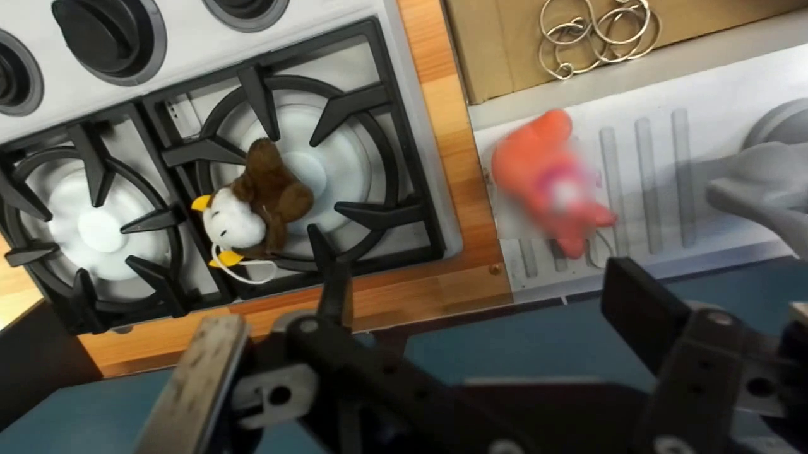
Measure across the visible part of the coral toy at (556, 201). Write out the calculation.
Actual span ≈ 8.1 cm
Edges: (522, 127), (581, 257)
Apparent span = √((581 − 522)² + (257 − 127)²) = 143 px
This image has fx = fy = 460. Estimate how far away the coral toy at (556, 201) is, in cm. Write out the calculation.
Depth = focal length × actual span ÷ apparent span = 460 × 8.1 ÷ 143 = 26.1 cm
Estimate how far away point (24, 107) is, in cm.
26.4
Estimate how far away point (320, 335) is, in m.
0.109
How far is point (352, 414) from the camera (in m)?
0.095
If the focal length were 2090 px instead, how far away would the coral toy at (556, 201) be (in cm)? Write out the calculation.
Depth = focal length × actual span ÷ apparent span = 2090 × 8.1 ÷ 143 = 118.4 cm
